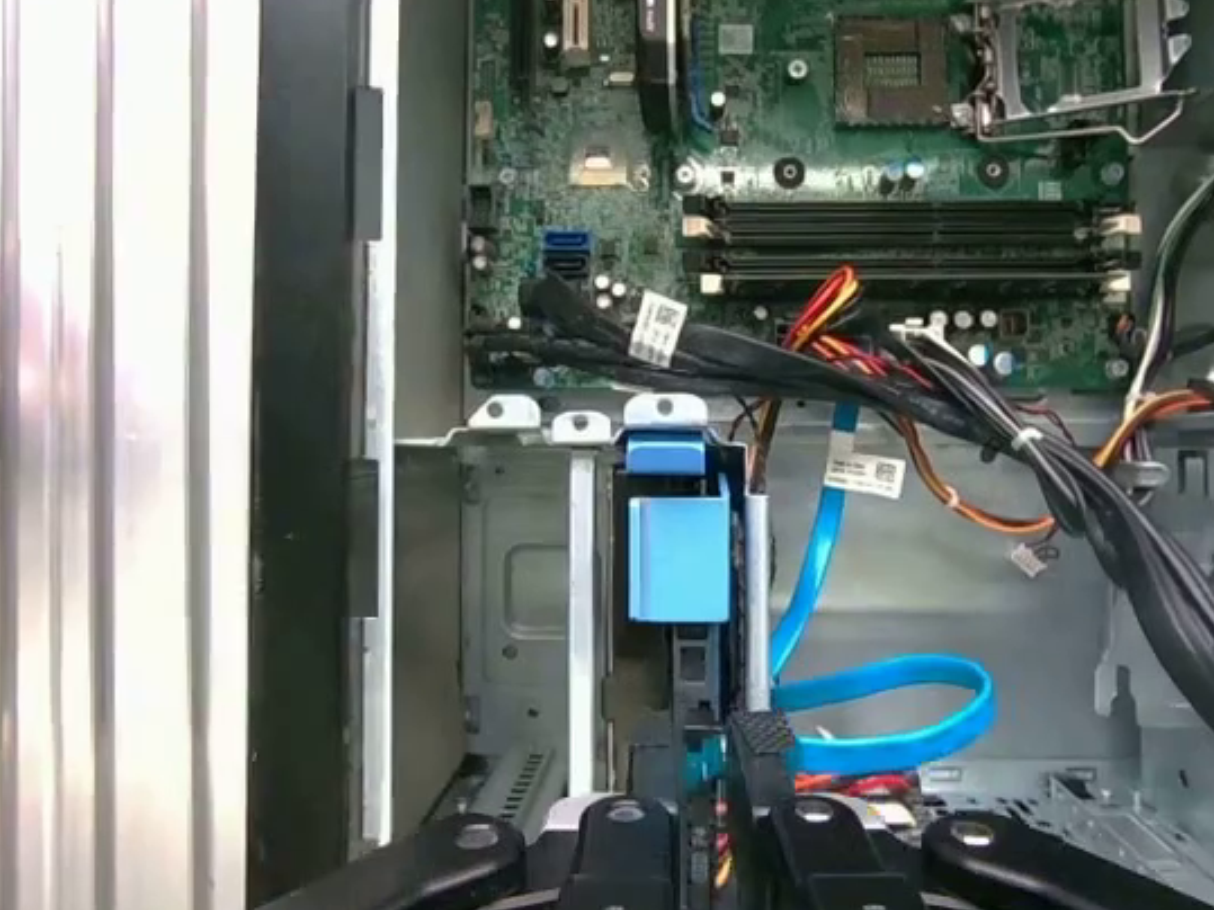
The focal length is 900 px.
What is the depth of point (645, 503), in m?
0.189
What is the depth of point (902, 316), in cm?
31.9
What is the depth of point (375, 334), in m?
0.182
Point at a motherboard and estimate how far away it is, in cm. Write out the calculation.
Position in the image: (728, 64)
Opposite edges: (471, 125), (1095, 125)
Apparent span = 1095 - 471 = 624 px
Actual span ≈ 22.5 cm
Depth = focal length · actual span / apparent span = 900 · 22.5 / 624 = 32.5 cm
